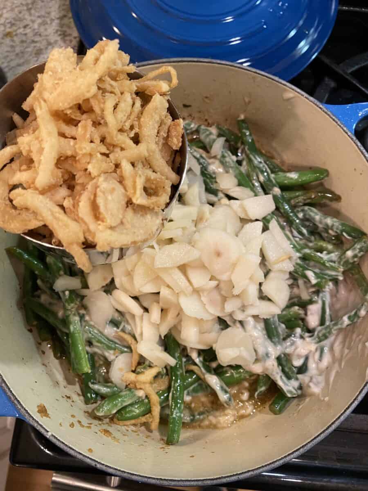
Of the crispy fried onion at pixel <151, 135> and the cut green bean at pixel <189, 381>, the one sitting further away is the cut green bean.
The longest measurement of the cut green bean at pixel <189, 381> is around 8 cm.
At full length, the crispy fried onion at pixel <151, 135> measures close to 4 cm.
